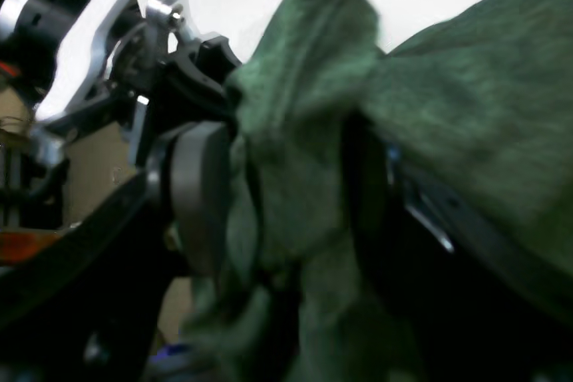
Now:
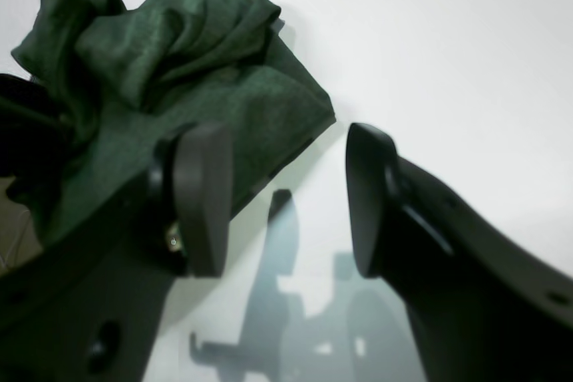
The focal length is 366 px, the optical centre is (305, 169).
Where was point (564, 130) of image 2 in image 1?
out of view
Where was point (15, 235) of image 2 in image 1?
[132, 174]
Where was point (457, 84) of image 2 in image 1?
out of view
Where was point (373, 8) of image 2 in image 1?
out of view
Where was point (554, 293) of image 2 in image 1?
on the gripper
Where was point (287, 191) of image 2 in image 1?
hidden
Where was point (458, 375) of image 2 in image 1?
on the gripper
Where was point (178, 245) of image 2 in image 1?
on the gripper
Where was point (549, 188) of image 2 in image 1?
out of view
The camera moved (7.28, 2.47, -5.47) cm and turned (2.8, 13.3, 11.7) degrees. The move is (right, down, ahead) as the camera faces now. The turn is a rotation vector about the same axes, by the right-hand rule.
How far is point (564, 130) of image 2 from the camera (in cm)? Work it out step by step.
Same point in image 1: out of view, so can't triangulate
Depth ≈ 16.2 cm
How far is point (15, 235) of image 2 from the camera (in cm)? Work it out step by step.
Same point in image 1: (132, 174)
Lens distortion: small
Without the rotation = (132, 174) rotated by (-2.8, -13.3, -11.7) degrees = (20, 244)
Parallax in y = 244 - 235 = 9 px, too small to triangulate
Depth ≈ 157.5 cm
